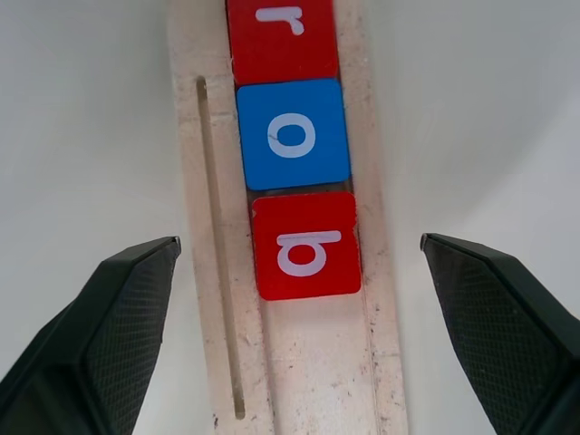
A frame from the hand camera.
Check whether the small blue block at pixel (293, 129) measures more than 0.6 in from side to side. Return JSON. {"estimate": true}
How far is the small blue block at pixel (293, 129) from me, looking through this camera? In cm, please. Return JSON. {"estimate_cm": 10.5}
